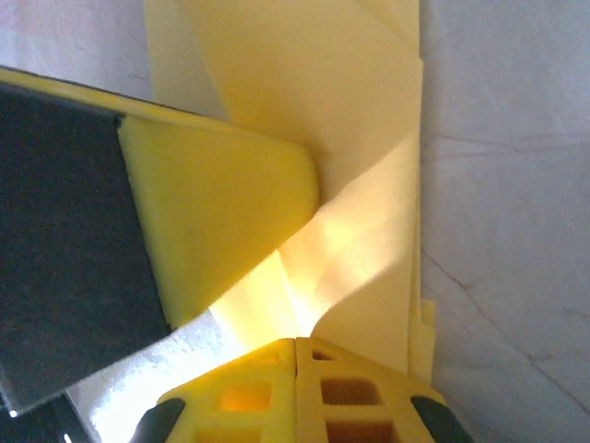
Q1. Tell me the distance between the spot at (412, 33) and the spot at (303, 289). In cm, please. Round it.
A1. 6

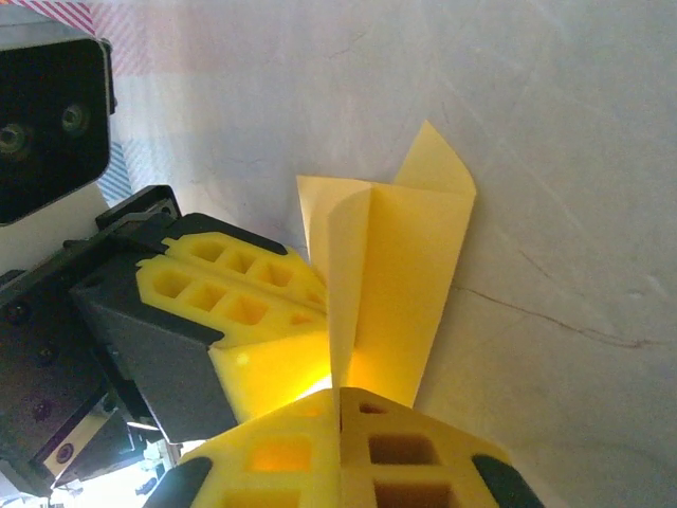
Q2. Tell me the distance between the spot at (346, 19) and the spot at (666, 303). In cm, please. Round it.
A2. 8

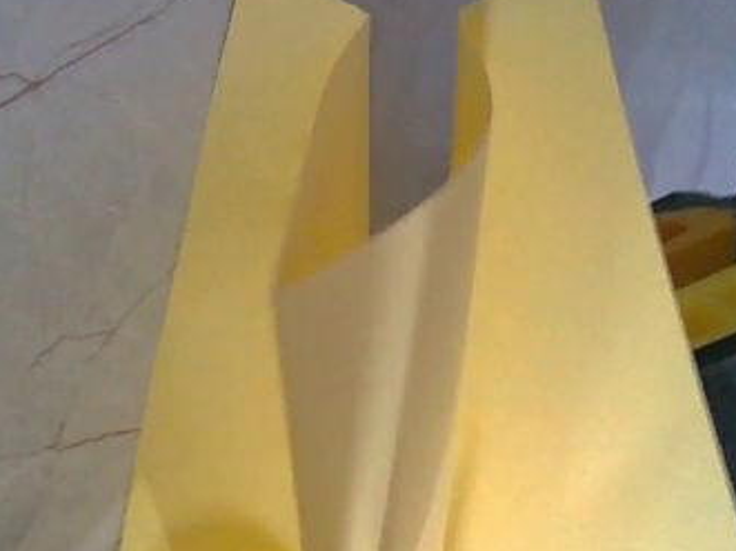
Q3. Tell me the distance between the spot at (728, 494) and the spot at (307, 203). In cm, please. Round it.
A3. 7

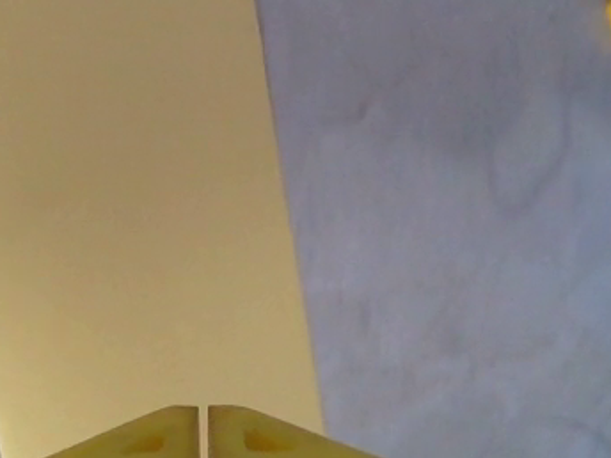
Q4. Tell me the distance between the spot at (22, 288) and the spot at (52, 311). In cm, please. Round it.
A4. 1

